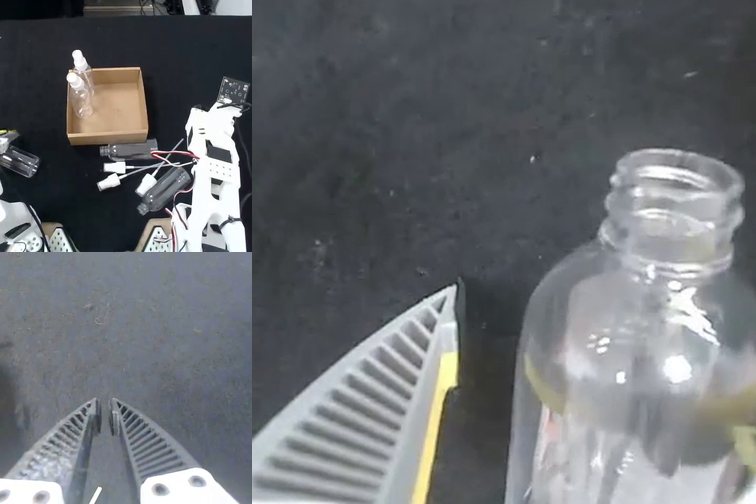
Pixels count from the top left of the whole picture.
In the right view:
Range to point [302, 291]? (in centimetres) About 12.7cm.
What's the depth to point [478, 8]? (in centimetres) Maybe 10.0cm.
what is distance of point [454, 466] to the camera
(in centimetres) Close to 14.9cm.
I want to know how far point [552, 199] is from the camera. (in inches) It's about 4.6in away.
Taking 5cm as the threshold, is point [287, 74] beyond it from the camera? yes
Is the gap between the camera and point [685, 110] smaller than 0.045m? no
